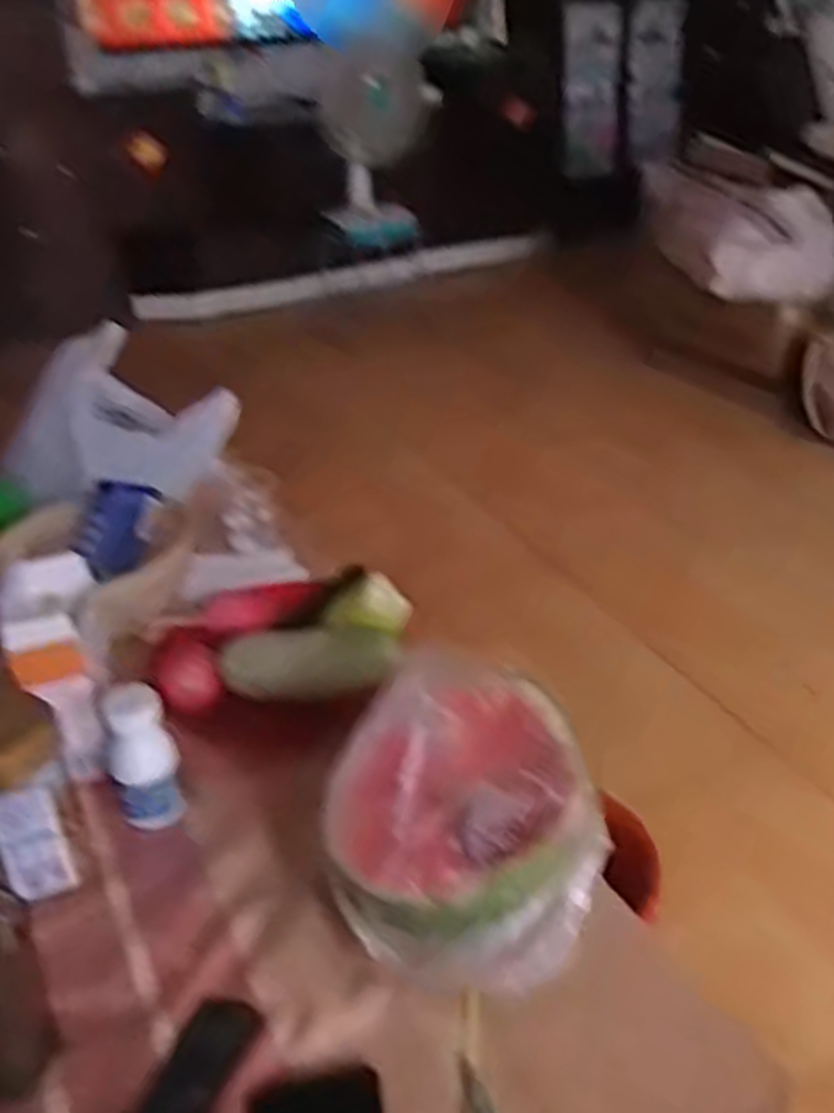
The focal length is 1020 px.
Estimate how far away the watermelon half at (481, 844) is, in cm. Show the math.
Edges: (460, 657), (462, 990)
Actual size ≈ 22.1 cm
Size in the image = √((462 − 460)² + (990 − 657)²) = 333 px
Distance = focal length × actual size ÷ size in the image = 1020 × 22.1 ÷ 333 = 67.7 cm
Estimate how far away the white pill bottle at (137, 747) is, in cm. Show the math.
Edges: (133, 682), (151, 830)
Actual size ≈ 11.7 cm
Size in the image = √((151 − 133)² + (830 − 682)²) = 149 px
Distance = focal length × actual size ÷ size in the image = 1020 × 11.7 ÷ 149 = 80.1 cm
